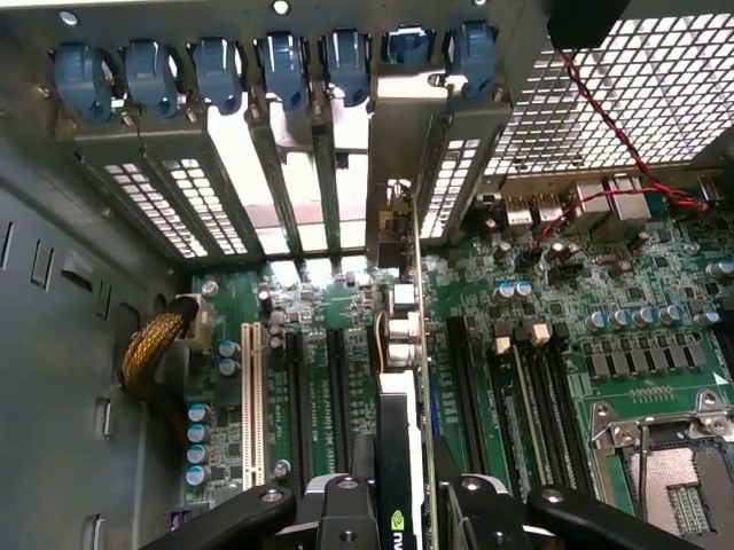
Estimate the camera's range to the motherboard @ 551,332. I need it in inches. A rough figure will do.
9 inches.
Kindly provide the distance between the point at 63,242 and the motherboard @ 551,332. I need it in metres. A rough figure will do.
0.22 metres.
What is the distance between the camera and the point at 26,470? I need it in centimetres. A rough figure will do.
12 centimetres.
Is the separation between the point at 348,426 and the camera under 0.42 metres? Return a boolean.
True
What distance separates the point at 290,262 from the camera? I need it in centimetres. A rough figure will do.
25 centimetres.
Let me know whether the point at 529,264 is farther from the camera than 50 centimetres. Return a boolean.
False
